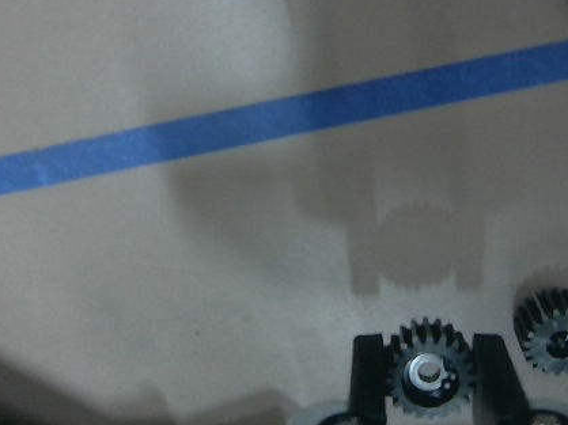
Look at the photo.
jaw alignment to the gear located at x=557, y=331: right by 4 cm, up by 1 cm
